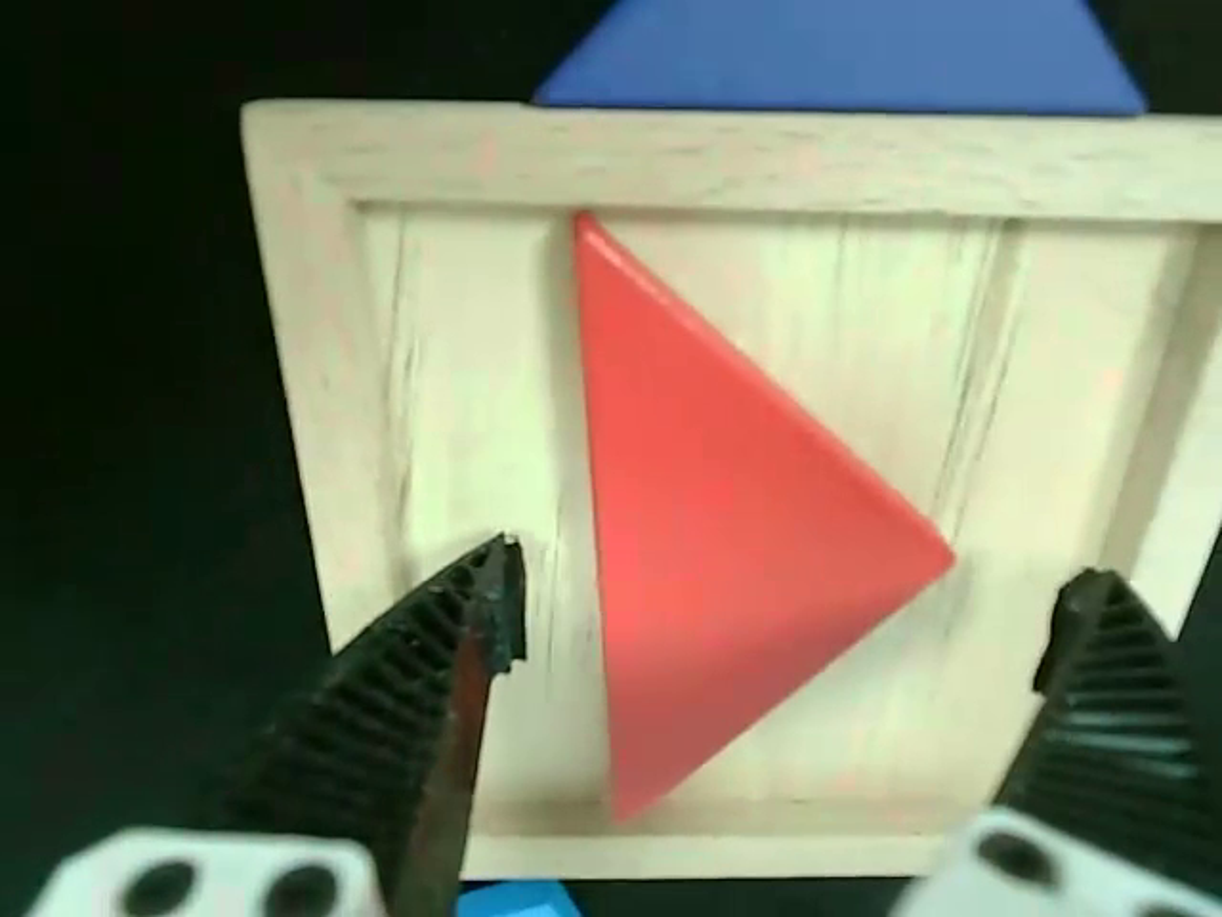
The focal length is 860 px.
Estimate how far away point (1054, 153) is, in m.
0.104
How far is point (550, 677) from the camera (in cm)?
14.2
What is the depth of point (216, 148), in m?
0.104
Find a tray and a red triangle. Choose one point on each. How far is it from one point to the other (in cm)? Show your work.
Tray: pixel (306, 383), depth ≈ 11.2 cm
Red triangle: pixel (707, 518), depth ≈ 12.5 cm
Offset in the image plane ≈ 5.6 cm
Depth offset = 12.5 - 11.2 = 1.3 cm
Straight-line distance = √(offset in the image plane² + depth offset²) = √(5.6² + 1.3²) = 5.7 cm
